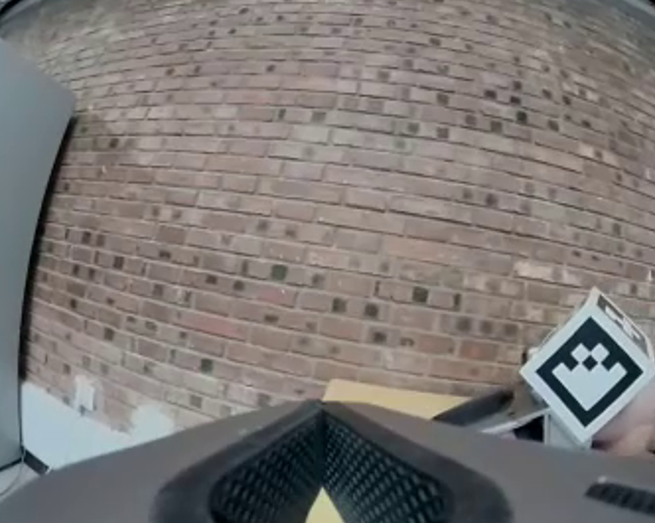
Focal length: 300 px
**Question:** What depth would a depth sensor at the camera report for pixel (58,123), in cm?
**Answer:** 81.7 cm.

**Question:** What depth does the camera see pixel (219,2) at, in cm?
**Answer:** 93.6 cm.

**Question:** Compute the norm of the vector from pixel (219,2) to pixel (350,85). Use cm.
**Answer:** 71.2 cm.

